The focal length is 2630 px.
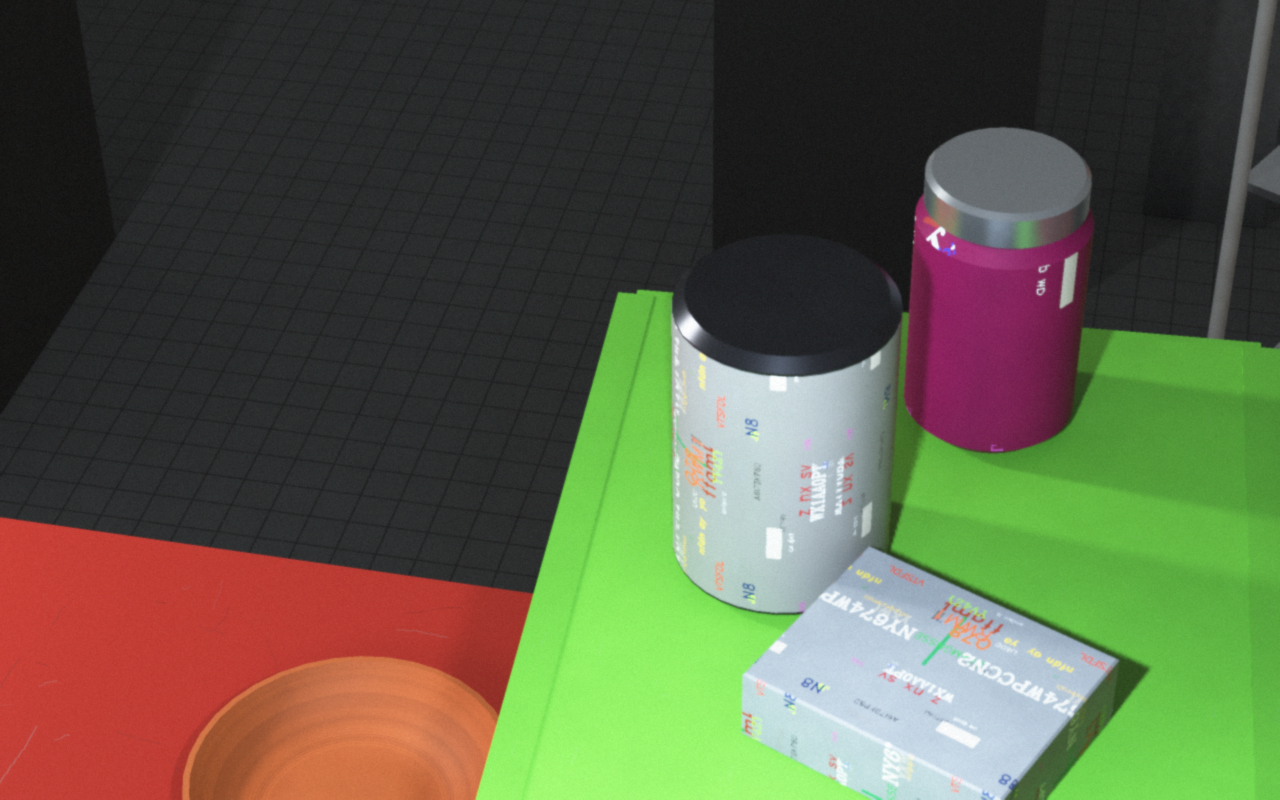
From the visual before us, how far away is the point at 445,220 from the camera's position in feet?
9.93

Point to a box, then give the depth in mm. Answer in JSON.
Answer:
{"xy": [926, 690], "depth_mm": 816}

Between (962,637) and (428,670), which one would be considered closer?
(962,637)

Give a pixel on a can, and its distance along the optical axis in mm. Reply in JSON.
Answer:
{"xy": [782, 418], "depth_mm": 825}

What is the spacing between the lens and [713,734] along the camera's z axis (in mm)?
841

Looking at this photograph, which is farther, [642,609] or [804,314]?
[642,609]

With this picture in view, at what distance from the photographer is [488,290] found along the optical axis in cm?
291.8

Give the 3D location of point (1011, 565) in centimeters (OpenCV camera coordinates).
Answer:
(12.7, 5.7, 90.1)

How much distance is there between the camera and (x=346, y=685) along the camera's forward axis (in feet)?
4.09

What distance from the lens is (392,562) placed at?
2.57 metres

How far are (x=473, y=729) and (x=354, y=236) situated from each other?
1.83 m

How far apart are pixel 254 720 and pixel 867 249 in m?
1.66

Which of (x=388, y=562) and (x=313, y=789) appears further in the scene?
(x=388, y=562)

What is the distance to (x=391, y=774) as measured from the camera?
1.22 m

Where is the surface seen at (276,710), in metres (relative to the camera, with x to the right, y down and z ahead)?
(-0.171, 0.146, 1.236)

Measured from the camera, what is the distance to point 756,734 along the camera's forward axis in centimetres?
83.6

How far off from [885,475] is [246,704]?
1.523 ft

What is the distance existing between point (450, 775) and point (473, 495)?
1.43 metres

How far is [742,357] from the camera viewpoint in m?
0.82
